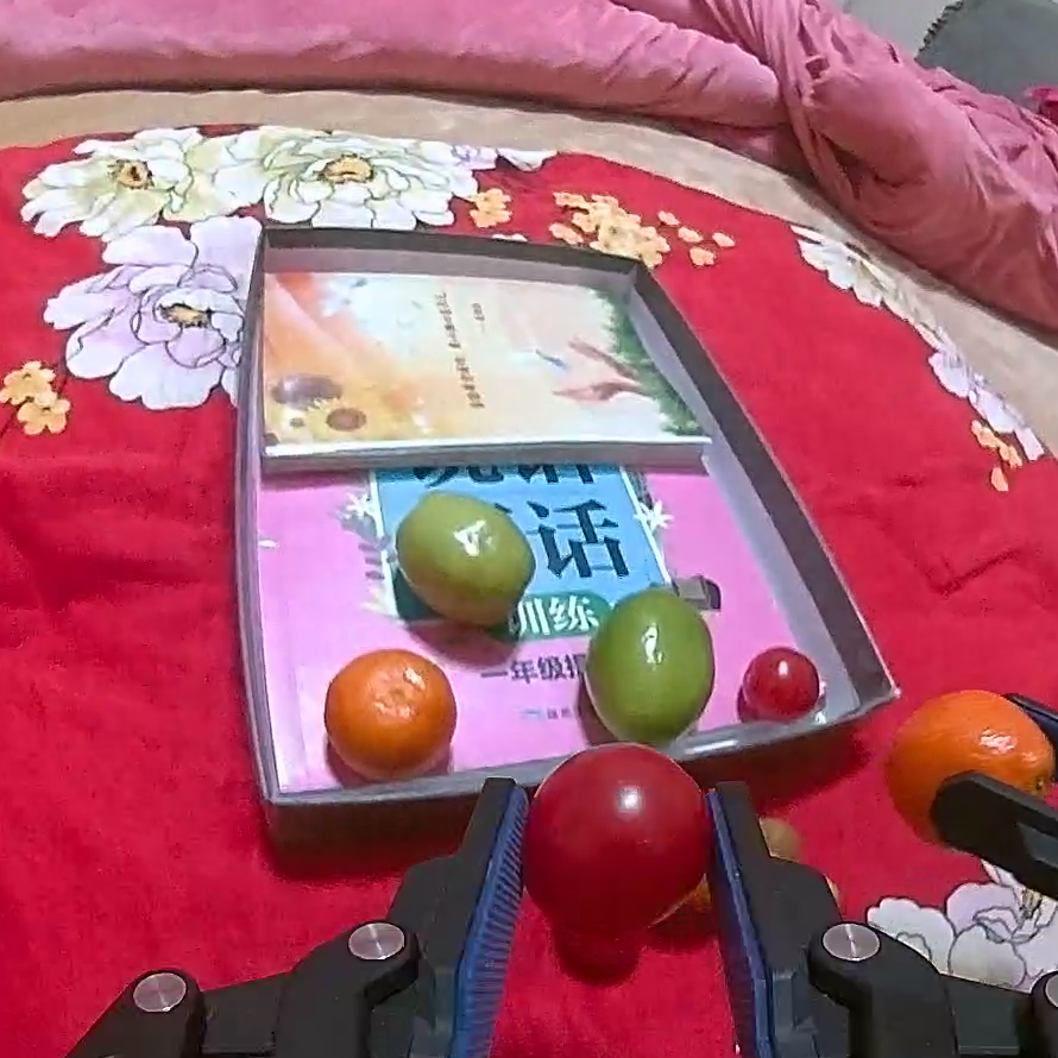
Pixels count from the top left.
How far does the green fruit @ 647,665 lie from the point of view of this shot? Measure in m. It's 0.232 m away.
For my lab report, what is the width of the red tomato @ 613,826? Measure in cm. Around 2.8 cm, I'd say.
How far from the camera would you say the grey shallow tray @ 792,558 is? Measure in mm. Looks like 319 mm.
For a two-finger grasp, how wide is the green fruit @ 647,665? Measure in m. About 0.042 m across.
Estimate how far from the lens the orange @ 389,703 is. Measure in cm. 19.6 cm.
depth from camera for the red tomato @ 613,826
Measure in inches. The camera is 4.1 in from the red tomato @ 613,826.
